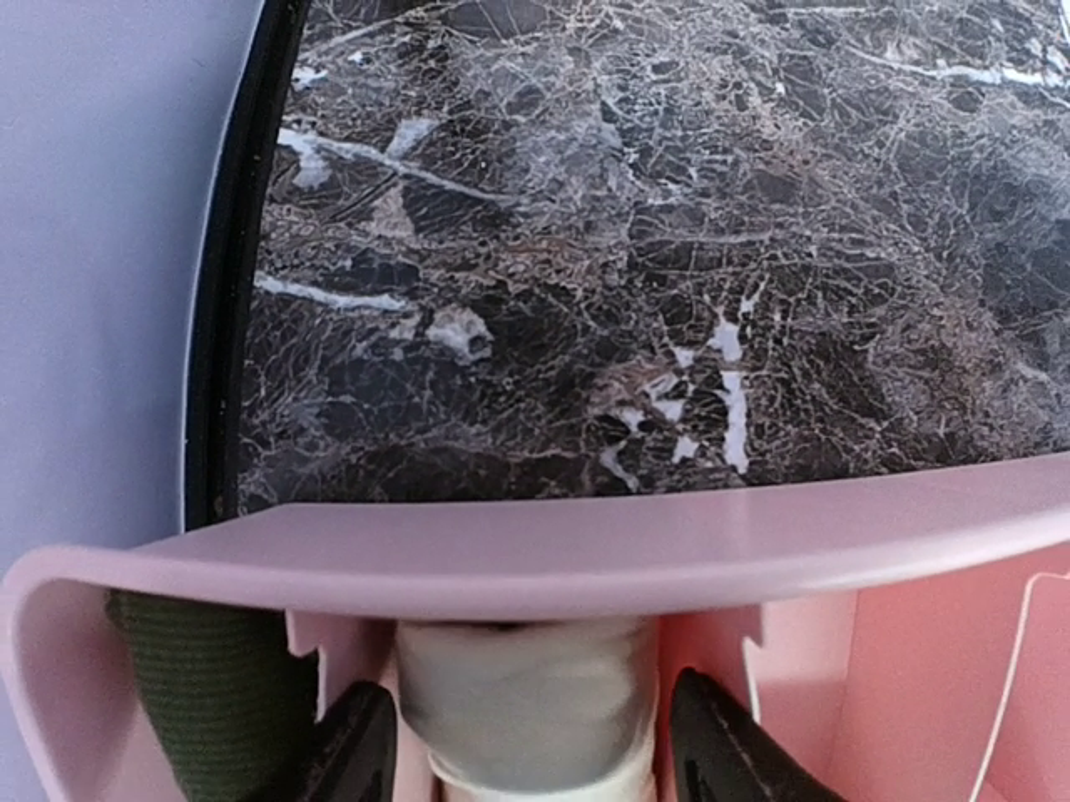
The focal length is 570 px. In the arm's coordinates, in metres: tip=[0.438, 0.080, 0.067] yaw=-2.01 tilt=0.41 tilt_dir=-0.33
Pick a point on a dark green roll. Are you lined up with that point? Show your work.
Dark green roll: pixel (203, 704)
Spot straight below the gripper: (534, 707)
Gap right in the image ≈ -0.057 m
Gap up in the image ≈ 0.003 m
Image right, in the arm's axes = (cos(yaw), sin(yaw)) = (cos(-2.01), sin(-2.01)) = (-0.425, -0.905)
Image up, in the arm's axes = (-sin(yaw), cos(yaw)) = (0.905, -0.425)
Move = gap right × image right + gap up × image up = -0.057 × (-0.425, -0.905) + 0.003 × (0.905, -0.425) = (0.027, 0.050) m
Goal = tip + move = (0.438, 0.080) + (0.027, 0.050) = (0.465, 0.130) m
Length of the move = √(0.027² + 0.050²) = 0.057 m
Lined up (within 0.02 m)? 0.057 ≥ 0.02, so no
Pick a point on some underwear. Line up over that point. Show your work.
Underwear: pixel (527, 704)
Spot straight below the gripper: (534, 707)
Gap right in the image ≈ -0.001 m
Gap up in the image ≈ 0.009 m
Image right, in the arm's axes = (cos(yaw), sin(yaw)) = (cos(-2.01), sin(-2.01)) = (-0.425, -0.905)
Image up, in the arm's axes = (-sin(yaw), cos(yaw)) = (0.905, -0.425)
Move = gap right × image right + gap up × image up = -0.001 × (-0.425, -0.905) + 0.009 × (0.905, -0.425) = (0.009, -0.003) m
Goal = tip + move = (0.438, 0.080) + (0.009, -0.003) = (0.447, 0.077) m
Length of the move = √(0.009² + (-0.003)²) = 0.009 m
Lined up before the move (within 0.02 m)? 0.009 < 0.02, so yes
